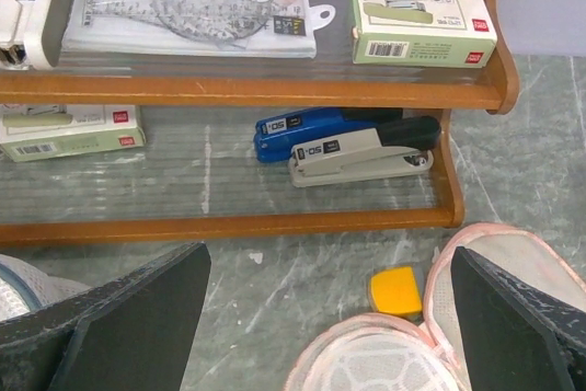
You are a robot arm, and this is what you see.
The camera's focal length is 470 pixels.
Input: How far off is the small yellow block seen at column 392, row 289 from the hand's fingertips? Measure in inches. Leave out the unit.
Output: 11.4
